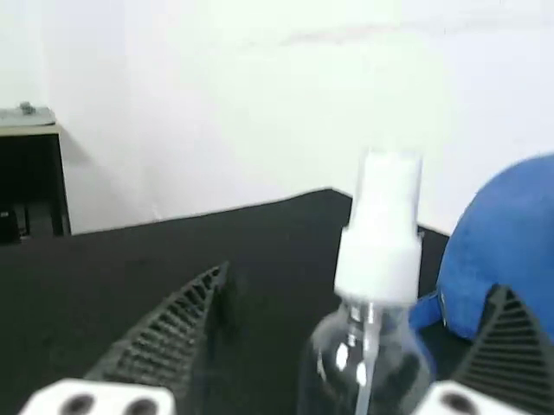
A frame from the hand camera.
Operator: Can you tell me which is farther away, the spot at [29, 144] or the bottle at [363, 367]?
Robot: The spot at [29, 144].
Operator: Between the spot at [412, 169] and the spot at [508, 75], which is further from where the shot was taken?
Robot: The spot at [508, 75].
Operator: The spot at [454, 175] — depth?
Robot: About 45.9 cm.
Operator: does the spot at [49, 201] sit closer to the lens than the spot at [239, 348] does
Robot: No.
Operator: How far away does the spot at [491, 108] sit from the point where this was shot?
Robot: About 41.3 cm.
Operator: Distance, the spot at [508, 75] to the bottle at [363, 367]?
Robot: About 40.0 cm.
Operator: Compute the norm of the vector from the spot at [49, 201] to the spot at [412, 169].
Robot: About 173.5 cm.
